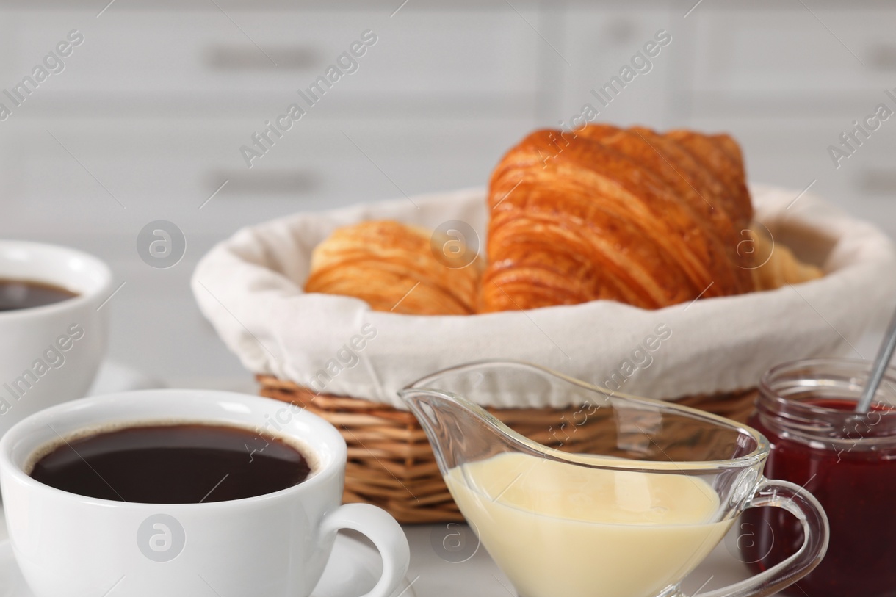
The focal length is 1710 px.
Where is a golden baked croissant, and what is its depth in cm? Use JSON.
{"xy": [615, 219], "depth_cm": 67.7}
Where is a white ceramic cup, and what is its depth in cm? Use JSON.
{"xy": [189, 548], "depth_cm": 50.2}
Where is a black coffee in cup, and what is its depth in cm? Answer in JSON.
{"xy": [173, 463], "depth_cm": 54.9}
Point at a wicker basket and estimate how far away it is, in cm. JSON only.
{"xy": [408, 450], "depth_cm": 63.0}
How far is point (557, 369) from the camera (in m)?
0.608
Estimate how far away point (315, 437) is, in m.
0.558
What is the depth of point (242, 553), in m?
0.508
